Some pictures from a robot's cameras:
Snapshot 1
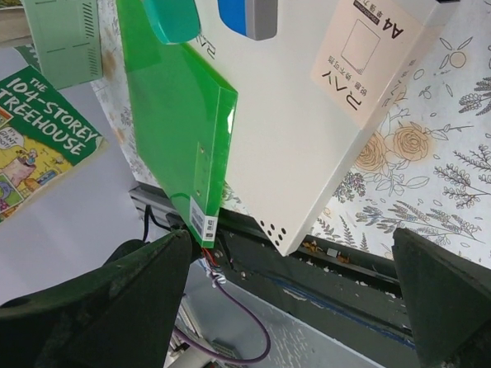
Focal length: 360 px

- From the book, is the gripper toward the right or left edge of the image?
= right
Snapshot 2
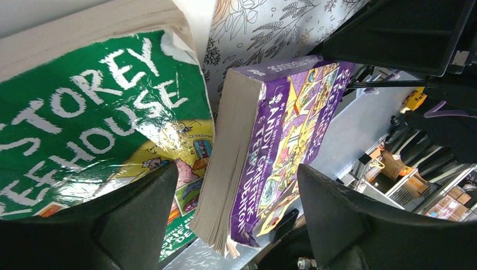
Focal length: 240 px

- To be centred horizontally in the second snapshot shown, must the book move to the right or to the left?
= right
